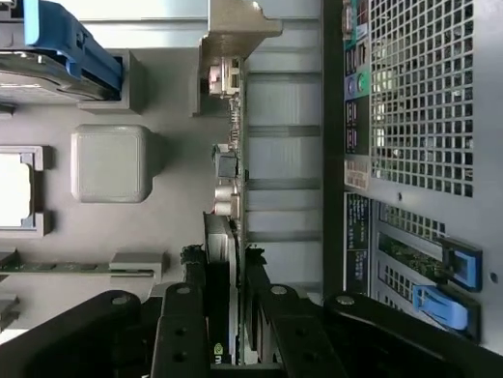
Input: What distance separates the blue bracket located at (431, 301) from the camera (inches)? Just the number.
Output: 6.3
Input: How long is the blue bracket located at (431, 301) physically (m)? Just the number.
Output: 0.025
